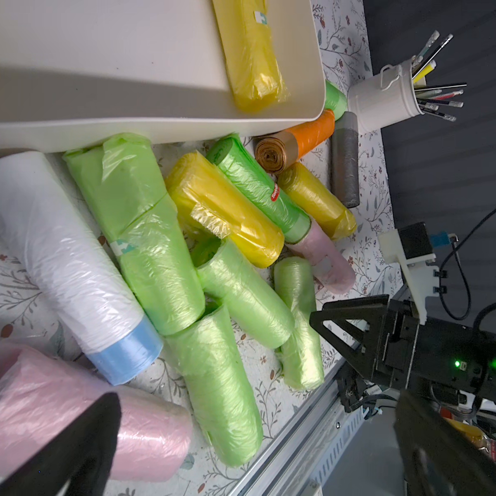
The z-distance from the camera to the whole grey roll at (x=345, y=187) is 45 cm.
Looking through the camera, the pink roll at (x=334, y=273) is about 39 cm away.
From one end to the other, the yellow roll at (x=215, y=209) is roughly 13 cm.
